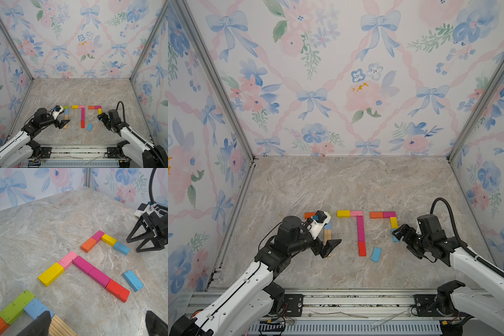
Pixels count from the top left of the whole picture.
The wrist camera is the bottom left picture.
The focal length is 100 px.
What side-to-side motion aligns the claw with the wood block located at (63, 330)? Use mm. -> 70 mm to the left
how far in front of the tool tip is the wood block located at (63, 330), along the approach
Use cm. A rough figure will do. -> About 5 cm
